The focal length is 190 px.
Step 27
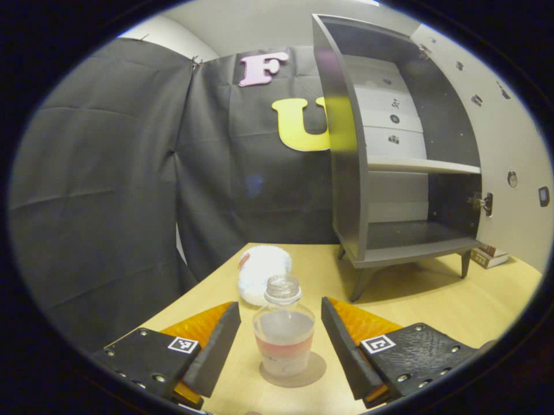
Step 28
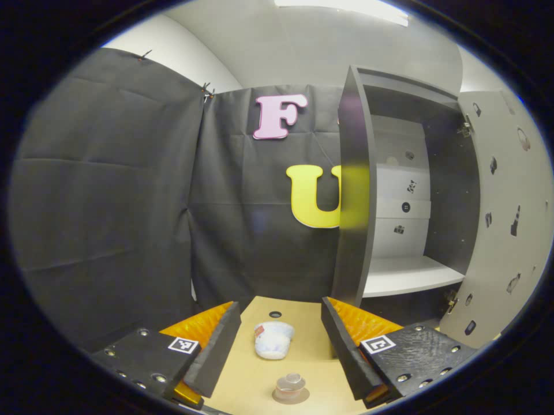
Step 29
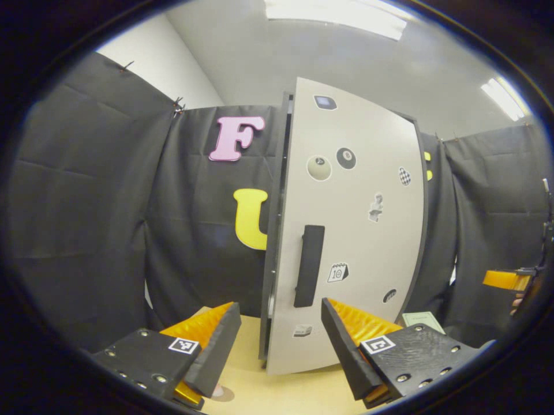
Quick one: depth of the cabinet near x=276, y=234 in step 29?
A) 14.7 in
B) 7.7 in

A

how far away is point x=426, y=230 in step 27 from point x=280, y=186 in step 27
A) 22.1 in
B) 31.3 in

A

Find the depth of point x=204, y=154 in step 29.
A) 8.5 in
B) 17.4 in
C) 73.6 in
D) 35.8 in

D

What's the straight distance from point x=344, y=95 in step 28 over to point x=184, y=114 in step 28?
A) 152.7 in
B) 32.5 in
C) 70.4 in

B

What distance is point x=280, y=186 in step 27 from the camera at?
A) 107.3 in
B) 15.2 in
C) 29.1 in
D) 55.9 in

C

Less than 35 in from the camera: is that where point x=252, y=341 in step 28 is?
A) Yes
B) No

A

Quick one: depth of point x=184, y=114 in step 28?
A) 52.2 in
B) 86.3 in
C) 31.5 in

C

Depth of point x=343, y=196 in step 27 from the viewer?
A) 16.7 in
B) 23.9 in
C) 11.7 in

A

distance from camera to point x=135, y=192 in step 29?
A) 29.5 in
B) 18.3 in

A

